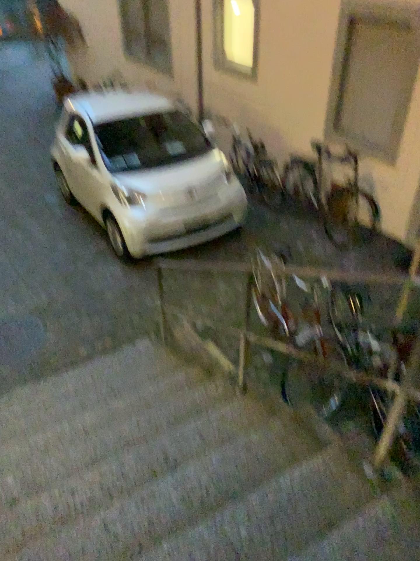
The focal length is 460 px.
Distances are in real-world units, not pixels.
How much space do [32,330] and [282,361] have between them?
2504 millimetres

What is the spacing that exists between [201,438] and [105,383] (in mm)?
1426

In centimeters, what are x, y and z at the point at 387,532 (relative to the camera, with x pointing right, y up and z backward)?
(58, -84, -150)

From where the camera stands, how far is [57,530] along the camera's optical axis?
2.00m

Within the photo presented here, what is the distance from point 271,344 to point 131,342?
1330 millimetres

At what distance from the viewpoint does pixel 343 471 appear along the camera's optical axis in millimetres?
1829

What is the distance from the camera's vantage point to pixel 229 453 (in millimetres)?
2182

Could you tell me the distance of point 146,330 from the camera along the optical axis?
4.55m

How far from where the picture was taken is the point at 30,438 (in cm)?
298

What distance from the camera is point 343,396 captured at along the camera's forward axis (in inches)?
144

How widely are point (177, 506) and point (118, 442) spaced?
0.83 metres

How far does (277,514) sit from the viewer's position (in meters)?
1.69

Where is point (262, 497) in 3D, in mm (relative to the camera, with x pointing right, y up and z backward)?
(204, -851, -1763)

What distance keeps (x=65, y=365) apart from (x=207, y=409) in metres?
1.96

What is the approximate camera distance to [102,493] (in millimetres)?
2174

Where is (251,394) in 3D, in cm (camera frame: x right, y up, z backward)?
(34, -96, -369)

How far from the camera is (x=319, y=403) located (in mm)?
3637
